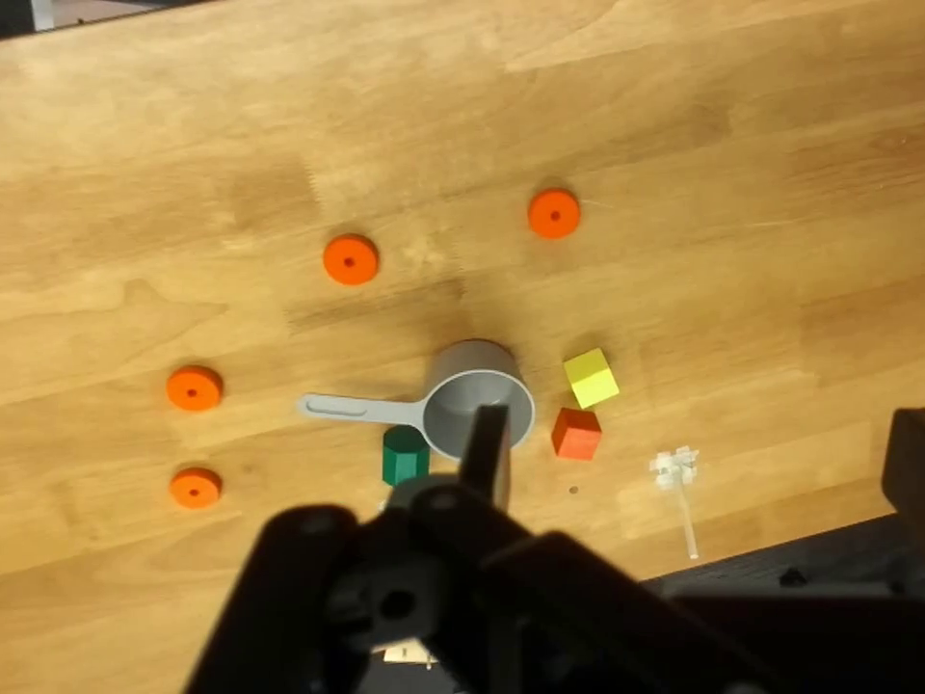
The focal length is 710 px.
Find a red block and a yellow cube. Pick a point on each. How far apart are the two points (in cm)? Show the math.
Red block: pixel (576, 430), depth ≈ 59.0 cm
Yellow cube: pixel (589, 374), depth ≈ 56.7 cm
Difference across the image ≈ 4.8 cm
Depth difference = 59.0 − 56.7 = 2.3 cm
Total distance = √(difference across the image² + depth difference²) = √(4.8² + 2.3²) = 5.3 cm
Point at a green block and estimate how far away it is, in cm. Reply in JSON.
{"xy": [405, 449], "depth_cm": 56.1}
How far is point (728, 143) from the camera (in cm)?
52.0
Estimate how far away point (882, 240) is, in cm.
59.1
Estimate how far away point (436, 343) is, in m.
0.556
